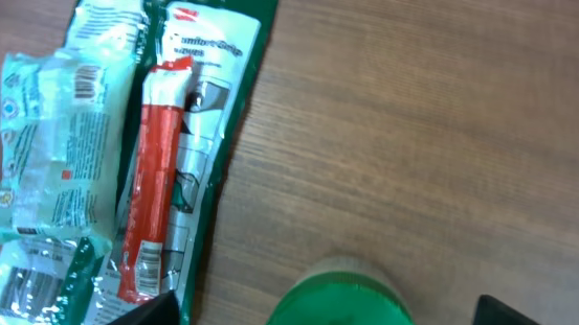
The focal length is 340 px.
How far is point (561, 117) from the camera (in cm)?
20.7
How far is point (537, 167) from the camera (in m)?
0.206
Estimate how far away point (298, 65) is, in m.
0.225
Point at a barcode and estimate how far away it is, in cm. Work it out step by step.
Position in the image: (27, 301)
Opposite edges: (22, 317), (37, 272)
Span in pixels = √((37 - 22)² + (317 - 272)²) = 47 px
Real span ≈ 2.9 cm
Depth = focal length × real span / span in pixels = 340 × 2.9 / 47 = 21.0 cm
